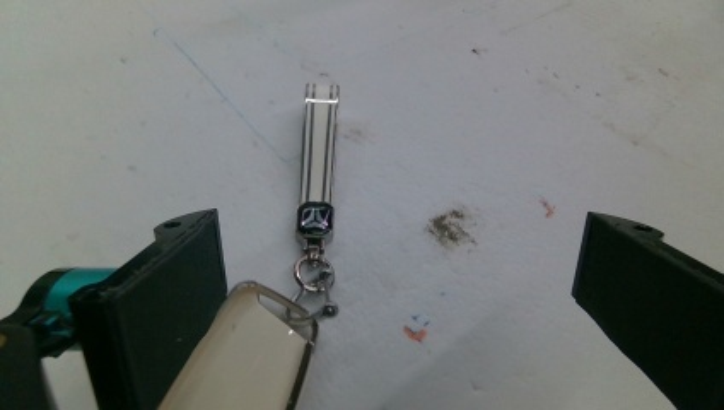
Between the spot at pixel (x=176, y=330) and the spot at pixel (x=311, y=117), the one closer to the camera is the spot at pixel (x=176, y=330).
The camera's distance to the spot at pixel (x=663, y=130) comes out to 23.8 cm.
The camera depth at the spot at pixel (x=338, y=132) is 20.6 cm.
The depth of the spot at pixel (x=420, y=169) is 19.6 cm.
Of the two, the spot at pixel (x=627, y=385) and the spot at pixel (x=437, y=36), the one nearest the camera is the spot at pixel (x=627, y=385).
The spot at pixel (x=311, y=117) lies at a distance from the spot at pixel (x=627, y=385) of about 17.6 cm.
